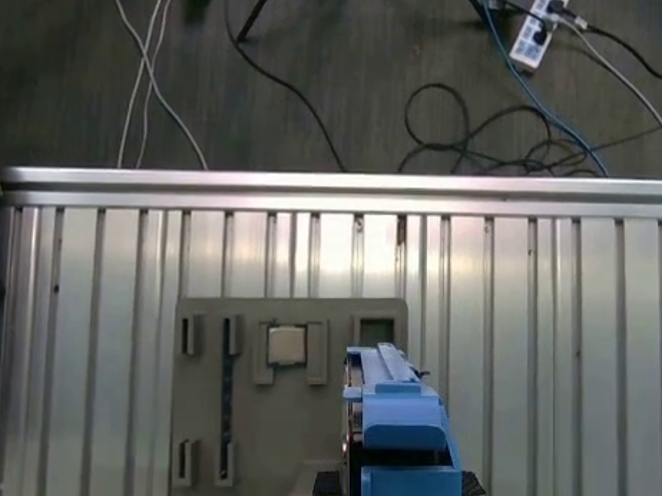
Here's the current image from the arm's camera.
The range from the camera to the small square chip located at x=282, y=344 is 0.49m.
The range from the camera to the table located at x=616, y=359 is 0.49m.
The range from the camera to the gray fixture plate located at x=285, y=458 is 0.49m.
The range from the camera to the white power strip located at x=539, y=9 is 1.39m.
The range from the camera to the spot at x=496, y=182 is 0.52m.
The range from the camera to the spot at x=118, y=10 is 1.49m.
